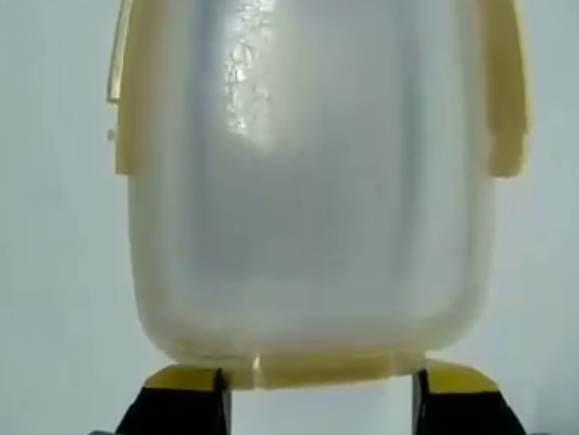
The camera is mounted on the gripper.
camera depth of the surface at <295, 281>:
16.4 cm
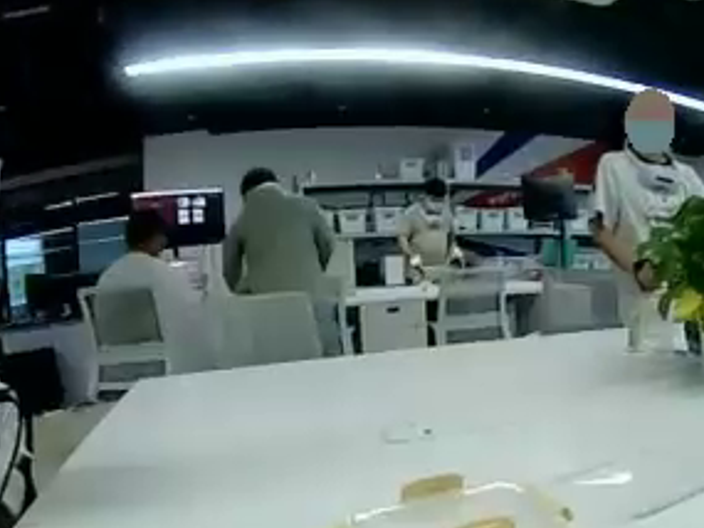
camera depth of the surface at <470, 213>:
597.2 cm
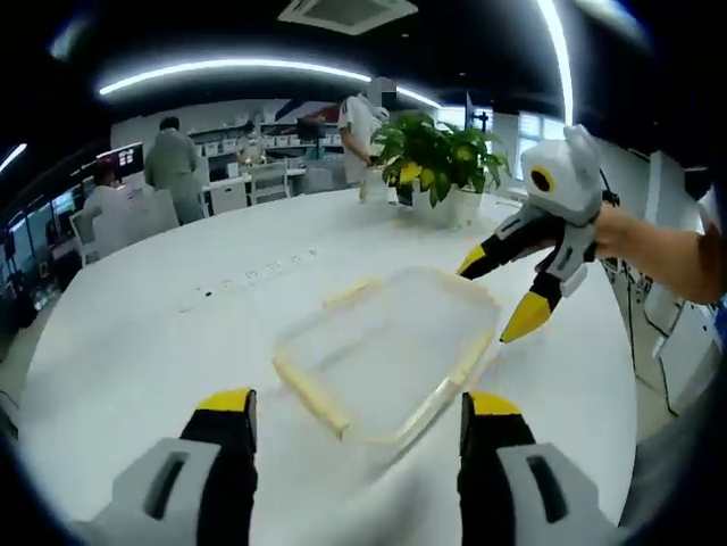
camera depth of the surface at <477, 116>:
157.3 cm
